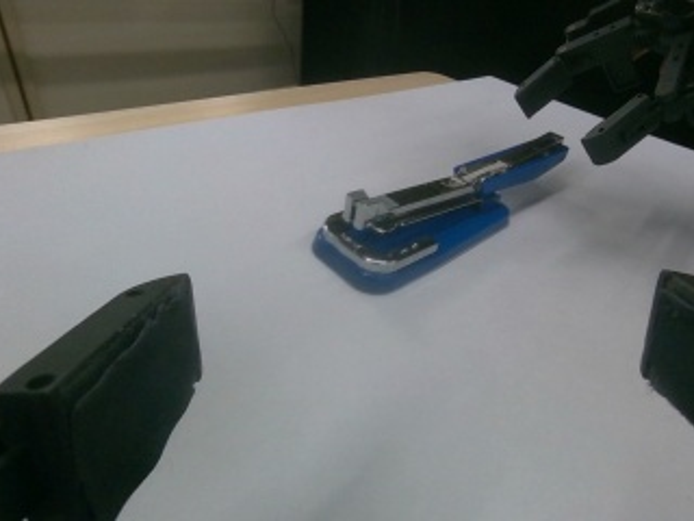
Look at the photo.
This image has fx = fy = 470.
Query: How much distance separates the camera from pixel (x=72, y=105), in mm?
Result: Approximately 1226mm
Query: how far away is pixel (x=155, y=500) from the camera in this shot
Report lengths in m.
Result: Approximately 0.151m
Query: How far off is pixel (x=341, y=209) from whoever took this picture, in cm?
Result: Approximately 30.5cm
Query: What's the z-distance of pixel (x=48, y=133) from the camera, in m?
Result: Approximately 0.374m
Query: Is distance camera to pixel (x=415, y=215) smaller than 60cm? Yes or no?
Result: Yes
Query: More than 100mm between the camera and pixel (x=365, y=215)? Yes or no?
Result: Yes
